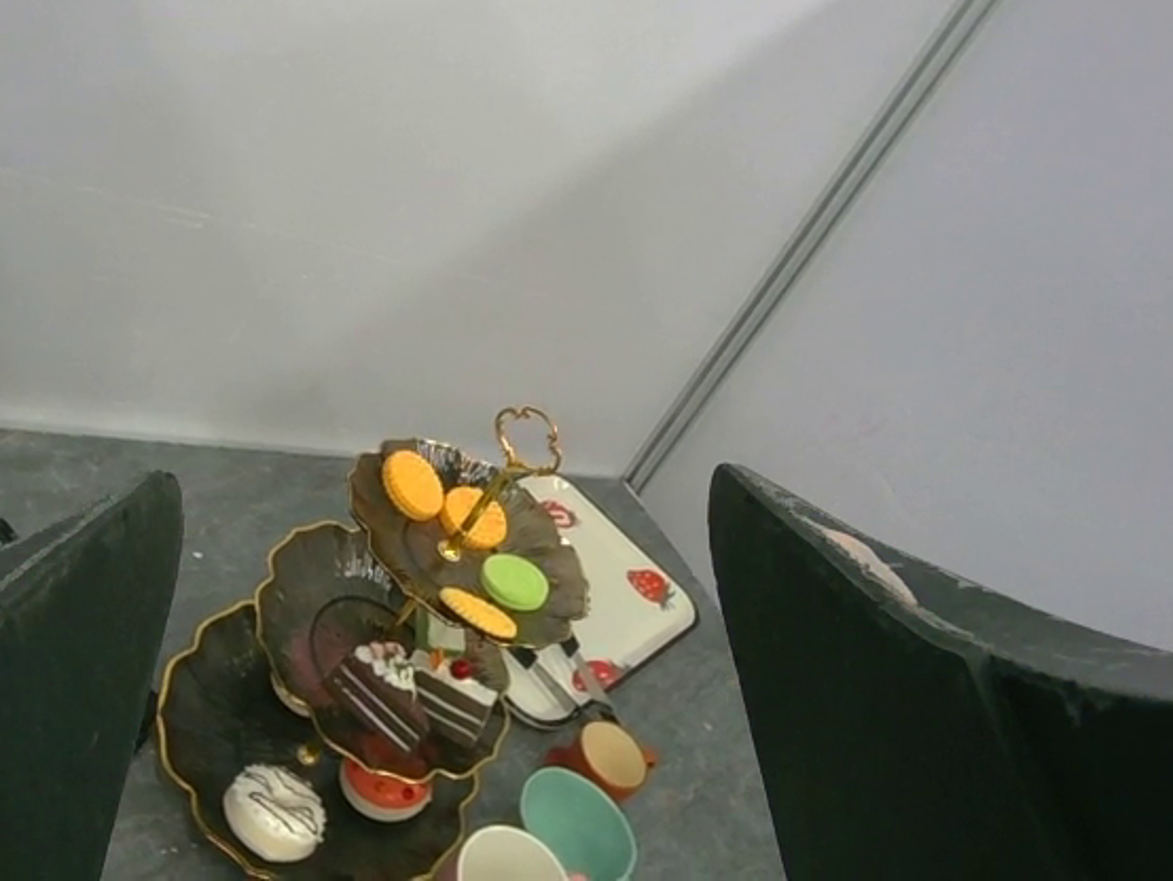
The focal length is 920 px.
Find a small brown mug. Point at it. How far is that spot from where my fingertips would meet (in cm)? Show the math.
Where the fingertips would meet: at (440, 490), depth ≈ 14.9 cm
Small brown mug: at (604, 754), depth ≈ 75.2 cm
Ahead = object depth − fingertip depth = 75.2 − 14.9 = 60.3 cm
Right of the fingertips ≈ 12.7 cm
Down from the fingertips ≈ 29.4 cm
Distance = √(ahead² + right² + down²) = √(60.3² + 12.7² + 29.4²) = 68.3 cm
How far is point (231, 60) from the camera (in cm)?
73.7
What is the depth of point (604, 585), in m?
1.038
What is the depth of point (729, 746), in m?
0.917
